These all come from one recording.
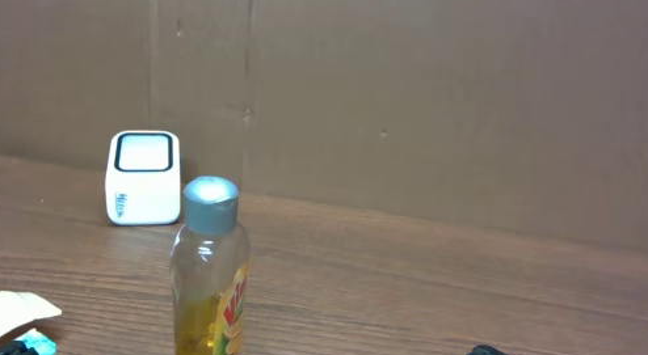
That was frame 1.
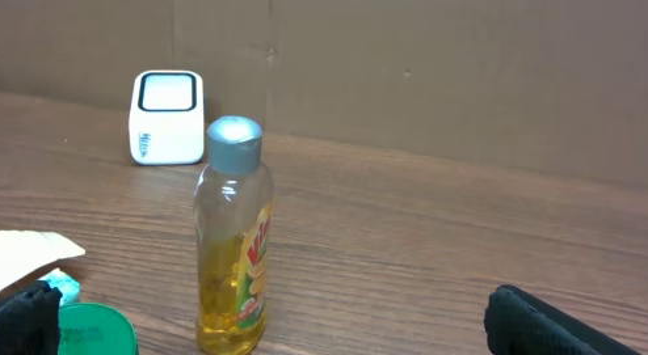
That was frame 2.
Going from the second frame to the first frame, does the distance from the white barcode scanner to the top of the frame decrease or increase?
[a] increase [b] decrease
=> [a] increase
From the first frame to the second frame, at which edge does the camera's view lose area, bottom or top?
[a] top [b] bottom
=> [a] top
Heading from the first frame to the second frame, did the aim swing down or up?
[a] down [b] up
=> [a] down
